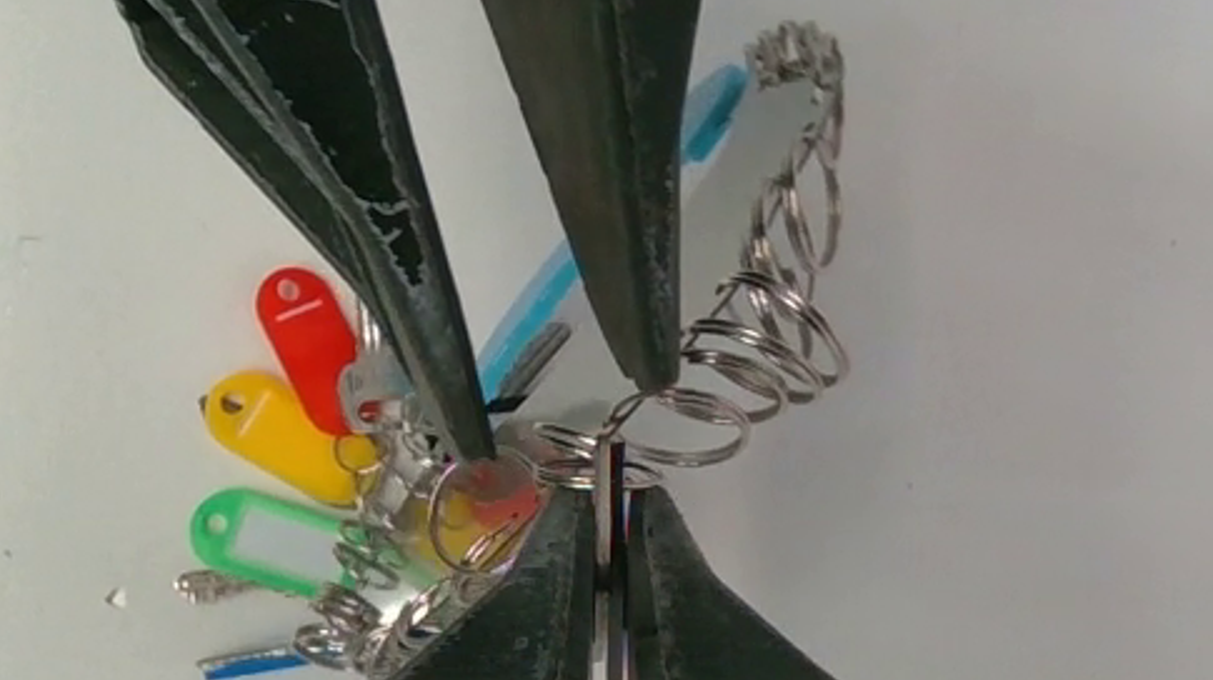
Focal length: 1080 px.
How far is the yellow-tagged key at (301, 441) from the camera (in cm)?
28.7
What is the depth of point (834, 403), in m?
0.34
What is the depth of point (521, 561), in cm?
11.2
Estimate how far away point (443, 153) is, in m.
0.31
